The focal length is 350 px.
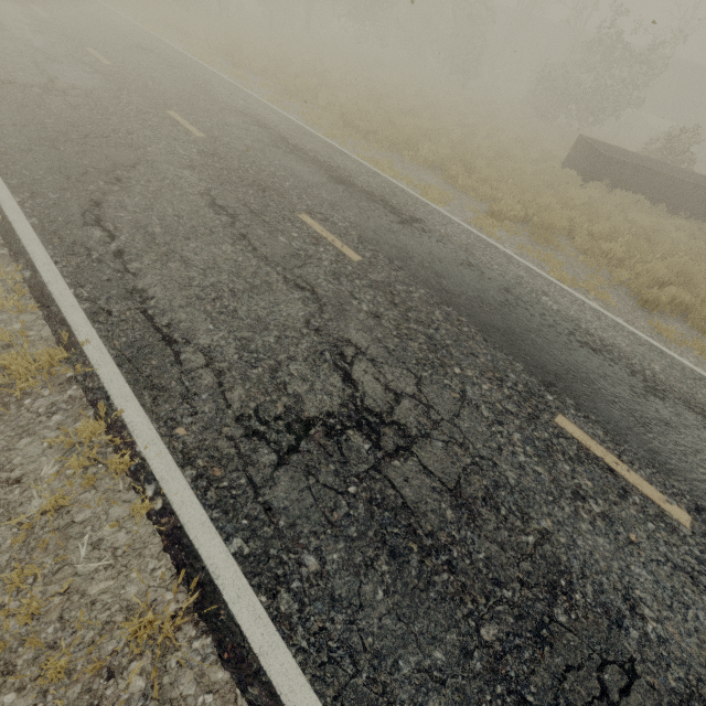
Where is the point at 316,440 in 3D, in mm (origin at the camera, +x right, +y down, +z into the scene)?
(-345, 818, 3293)

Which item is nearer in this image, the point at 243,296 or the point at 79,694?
the point at 79,694

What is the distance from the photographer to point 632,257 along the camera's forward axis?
344 inches

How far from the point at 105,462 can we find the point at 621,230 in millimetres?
13049

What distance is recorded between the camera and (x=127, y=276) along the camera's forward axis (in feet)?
13.9

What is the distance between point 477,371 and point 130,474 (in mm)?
3759

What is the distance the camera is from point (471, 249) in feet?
22.7

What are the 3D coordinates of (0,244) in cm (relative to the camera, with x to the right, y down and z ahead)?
(-432, -133, 433)

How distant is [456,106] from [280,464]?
2018cm

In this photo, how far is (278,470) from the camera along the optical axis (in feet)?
9.97

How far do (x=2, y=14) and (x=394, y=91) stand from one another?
14622 mm

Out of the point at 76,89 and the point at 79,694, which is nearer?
the point at 79,694

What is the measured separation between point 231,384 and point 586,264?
865 centimetres

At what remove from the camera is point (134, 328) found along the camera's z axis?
3.76 metres

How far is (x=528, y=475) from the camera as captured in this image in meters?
3.51

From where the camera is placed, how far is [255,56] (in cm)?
1428

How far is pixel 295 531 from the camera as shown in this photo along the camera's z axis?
2.75m

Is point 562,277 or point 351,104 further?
point 351,104

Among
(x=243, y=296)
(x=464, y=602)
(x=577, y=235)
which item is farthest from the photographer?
(x=577, y=235)

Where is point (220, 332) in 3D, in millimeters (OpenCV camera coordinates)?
(-1483, -228, 3938)

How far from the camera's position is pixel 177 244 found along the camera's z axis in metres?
4.84

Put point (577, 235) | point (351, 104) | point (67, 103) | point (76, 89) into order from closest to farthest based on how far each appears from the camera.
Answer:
point (67, 103)
point (76, 89)
point (577, 235)
point (351, 104)
